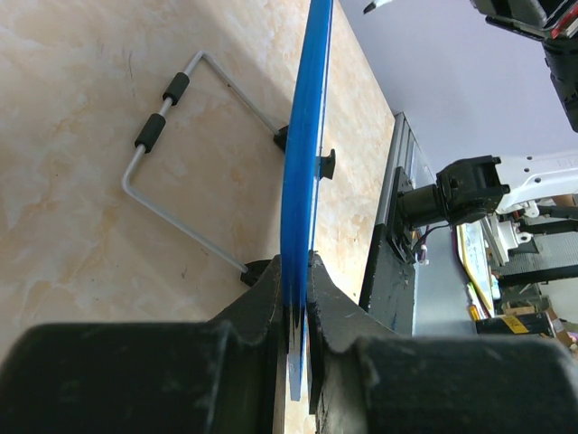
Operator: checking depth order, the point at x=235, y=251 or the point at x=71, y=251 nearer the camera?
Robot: The point at x=71, y=251
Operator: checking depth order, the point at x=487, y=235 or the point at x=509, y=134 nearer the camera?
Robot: The point at x=509, y=134
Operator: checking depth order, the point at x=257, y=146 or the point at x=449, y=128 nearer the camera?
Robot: The point at x=257, y=146
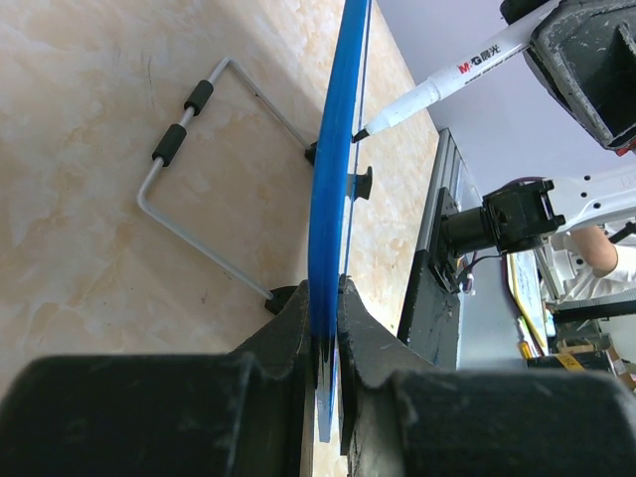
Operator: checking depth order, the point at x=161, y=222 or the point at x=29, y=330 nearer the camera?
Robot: The point at x=29, y=330
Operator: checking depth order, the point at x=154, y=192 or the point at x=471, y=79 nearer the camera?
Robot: The point at x=471, y=79
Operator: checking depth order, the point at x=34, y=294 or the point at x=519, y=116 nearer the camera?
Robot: The point at x=34, y=294
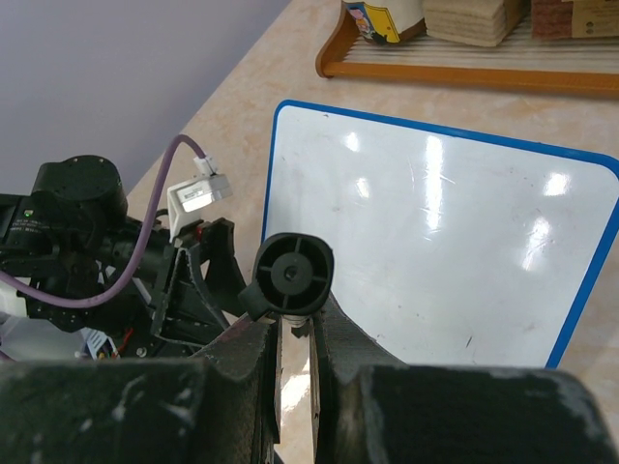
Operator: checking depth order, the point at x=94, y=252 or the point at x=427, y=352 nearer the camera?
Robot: The point at x=427, y=352
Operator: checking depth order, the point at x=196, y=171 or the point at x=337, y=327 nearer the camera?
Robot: The point at x=337, y=327
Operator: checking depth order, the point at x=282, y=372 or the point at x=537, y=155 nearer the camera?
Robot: The point at x=537, y=155
